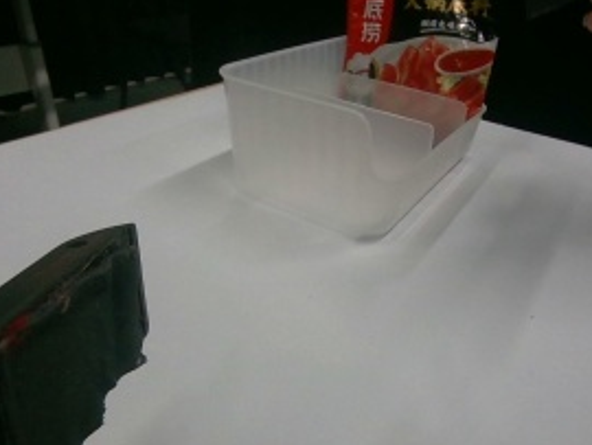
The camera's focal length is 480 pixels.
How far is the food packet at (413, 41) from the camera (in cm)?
43.8
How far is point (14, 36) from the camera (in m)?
1.765
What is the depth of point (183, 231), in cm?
32.2
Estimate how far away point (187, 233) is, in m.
0.321
